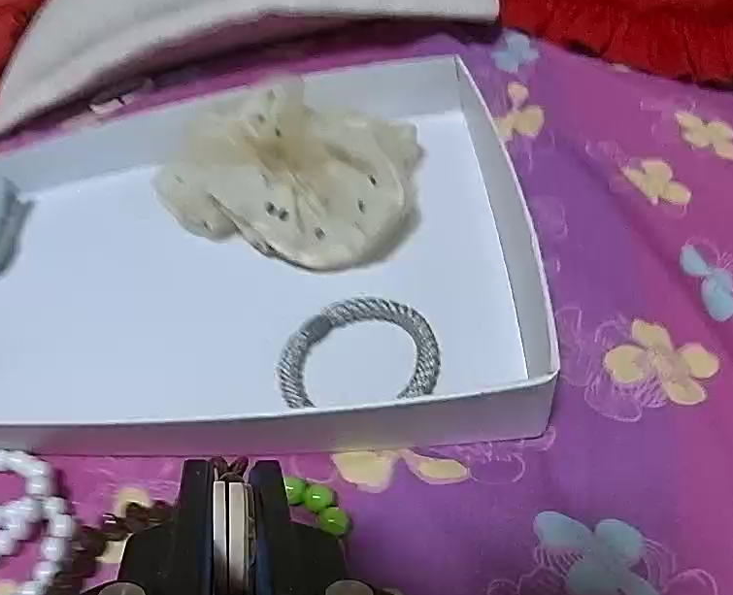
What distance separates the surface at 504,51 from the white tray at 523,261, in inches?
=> 8.1 inches
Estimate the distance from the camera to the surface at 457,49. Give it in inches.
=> 14.5 inches
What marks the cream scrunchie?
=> It has small dark spots scattered over it.
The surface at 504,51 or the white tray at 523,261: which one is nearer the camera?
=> the white tray at 523,261
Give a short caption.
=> Hair ties in a white box
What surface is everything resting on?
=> Everything is on a purple and pink fabric printed with flowers.
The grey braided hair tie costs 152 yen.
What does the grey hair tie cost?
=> The grey hair tie costs 152 yen.
